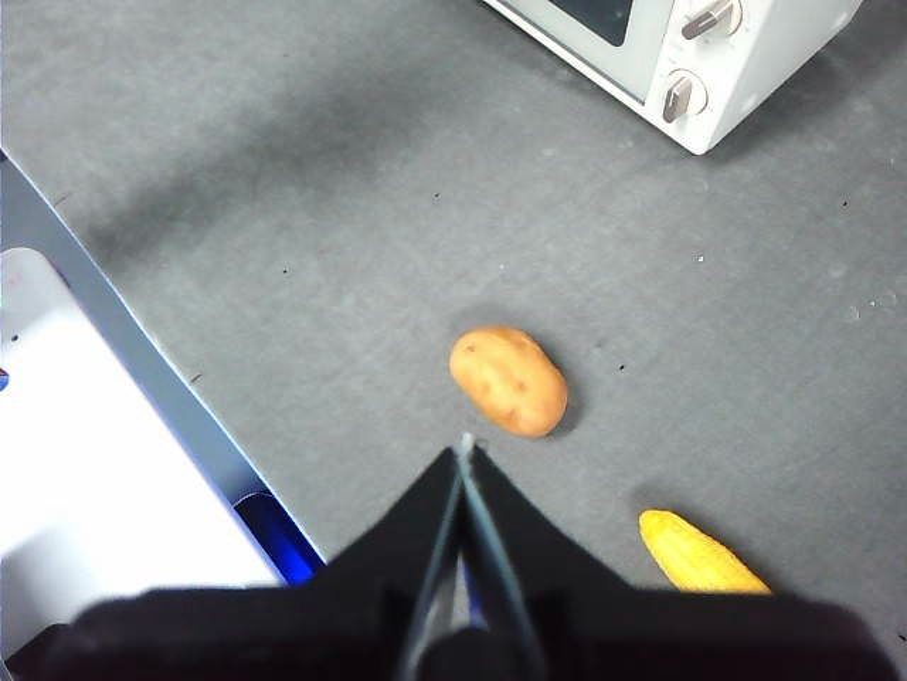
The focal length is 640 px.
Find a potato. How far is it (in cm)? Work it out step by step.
Position in the image: (499, 365)
Edge pixels: (471, 332), (553, 428)
Size in the image = √((553 - 471)² + (428 - 332)²) = 126 px
Physical size ≈ 8.8 cm
Depth = focal length × physical size / size in the image = 640 × 8.8 / 126 = 44.7 cm
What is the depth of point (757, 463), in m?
0.457
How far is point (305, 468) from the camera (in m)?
0.467
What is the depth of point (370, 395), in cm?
48.6
